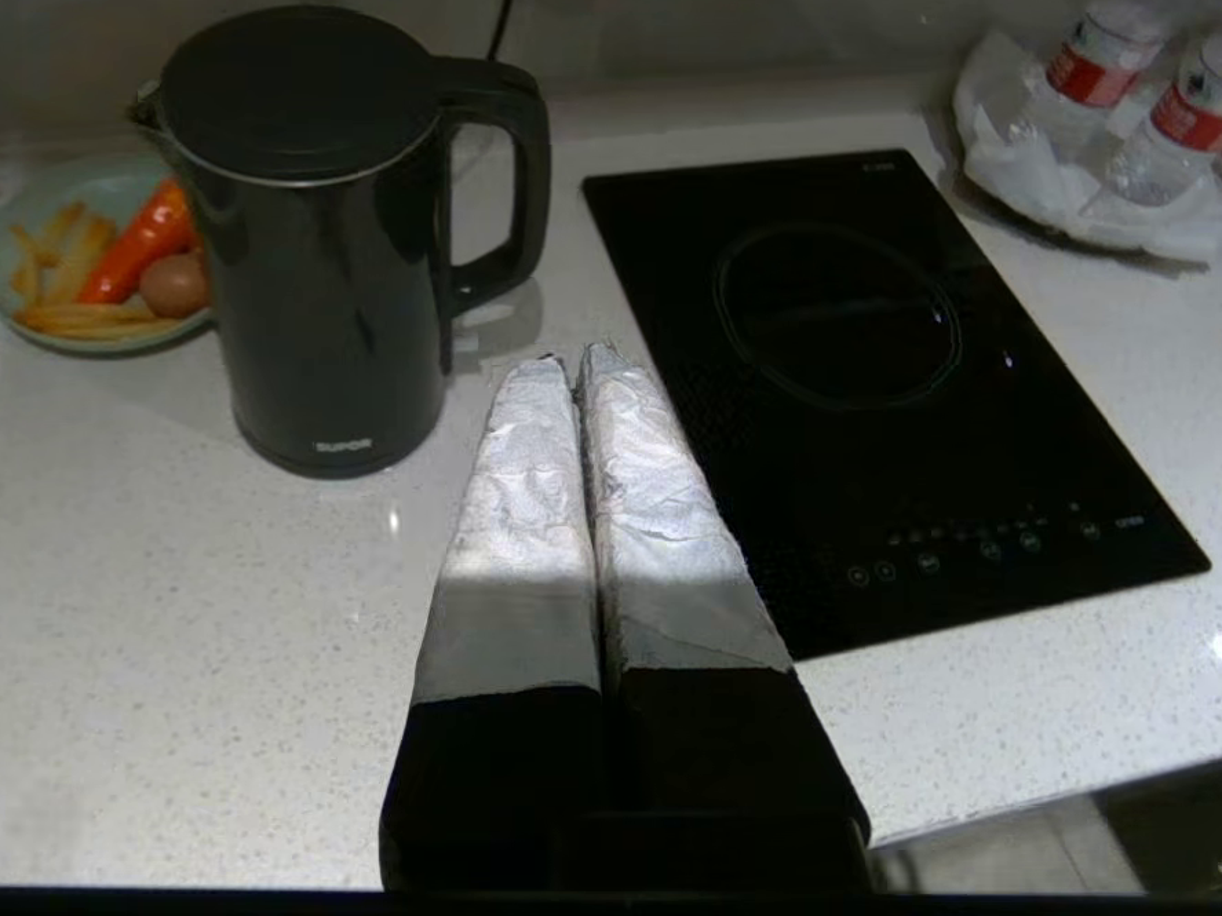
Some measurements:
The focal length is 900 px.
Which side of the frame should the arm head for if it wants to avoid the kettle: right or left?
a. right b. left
a
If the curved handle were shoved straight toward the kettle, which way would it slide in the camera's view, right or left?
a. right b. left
b
